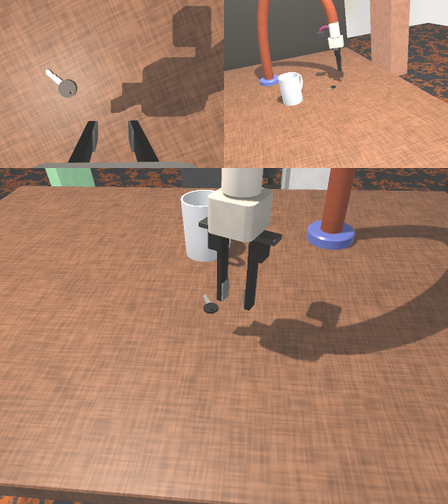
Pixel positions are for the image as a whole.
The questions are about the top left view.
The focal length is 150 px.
For this image, determine the depth of the key at (63,85). Use a full sentence.
The distance between the lens and the key at (63,85) is 19.2 cm.
How far off is the surface at (64,56) from whoever took this picture? Use a full sentence.
The surface at (64,56) appears at a camera distance of 19.0 cm.
Measure the straight-line distance from the key at (63,85) to the surface at (29,39). Use a full sentence.
The segment joining the key at (63,85) and the surface at (29,39) has a length of 7.0 cm.
Tell me the distance from the camera to the surface at (201,133). Use a full sentence.
The distance between the camera and the surface at (201,133) comes out to 20.0 cm.
